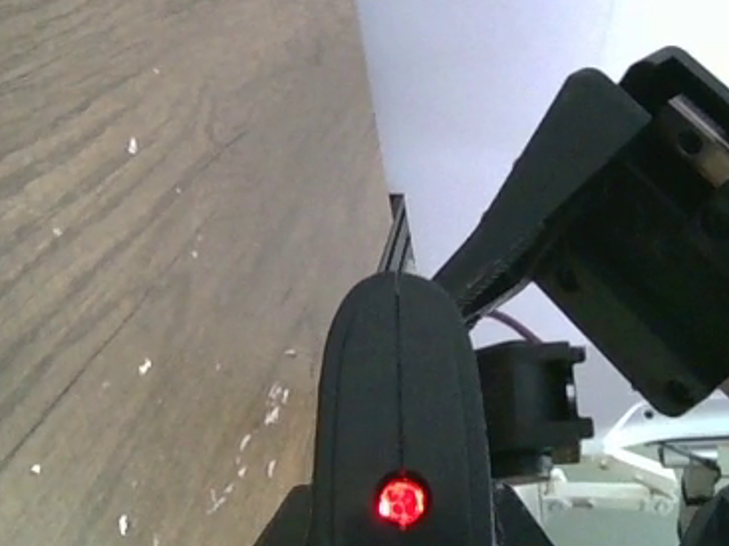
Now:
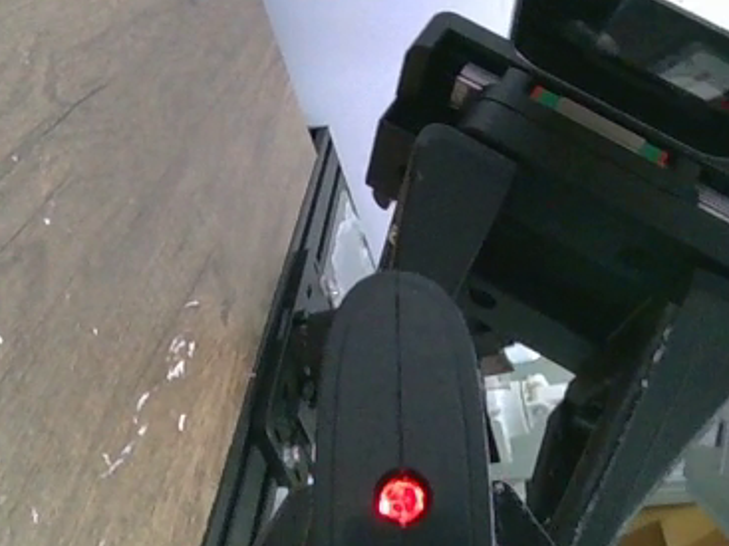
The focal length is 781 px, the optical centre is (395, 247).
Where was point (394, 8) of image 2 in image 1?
[487, 91]
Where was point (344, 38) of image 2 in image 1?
[435, 113]
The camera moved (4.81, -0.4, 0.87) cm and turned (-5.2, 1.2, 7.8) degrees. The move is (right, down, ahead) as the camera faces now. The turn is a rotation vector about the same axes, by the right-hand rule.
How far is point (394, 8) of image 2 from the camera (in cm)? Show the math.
Match in image 1: (487, 91)
Lens distortion: small
Without the rotation = (487, 91) rotated by (5.2, -1.2, -7.8) degrees = (445, 6)
Shift in x = 445 - 394 = 51 px
Pixels from centre = 445 - 395 = 50 px
Depth = (focal length * move right - pixels from centre * move ahead) / shift = (781 * 4.81 - 50 * 0.87) / 51 = (3756.61 - 43.5) / 51 = 3713.11 / 51 = 72.8 cm
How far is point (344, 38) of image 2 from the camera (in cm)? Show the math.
Match in image 1: (435, 113)
Lens distortion: small
Without the rotation = (435, 113) rotated by (5.2, -1.2, -7.8) degrees = (396, 36)
Shift in x = 396 - 344 = 52 px
Pixels from centre = 396 - 395 = 1 px
Depth = (focal length * move right - pixels from centre * move ahead) / shift = (781 * 4.81 - 1 * 0.87) / 52 = (3756.61 - 0.87) / 52 = 3755.74 / 52 = 72.2 cm
